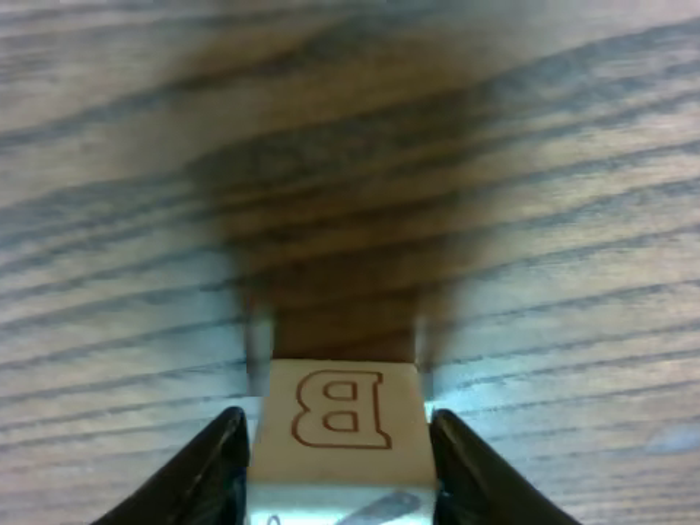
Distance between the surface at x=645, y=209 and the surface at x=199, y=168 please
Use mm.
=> The distance is about 79 millimetres.
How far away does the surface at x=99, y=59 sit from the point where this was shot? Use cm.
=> Maybe 7.3 centimetres.
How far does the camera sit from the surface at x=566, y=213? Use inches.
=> Maybe 3.4 inches.
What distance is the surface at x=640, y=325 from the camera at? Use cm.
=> Roughly 9.6 centimetres.
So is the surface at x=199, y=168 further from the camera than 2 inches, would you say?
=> yes
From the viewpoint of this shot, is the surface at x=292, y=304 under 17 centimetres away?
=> yes
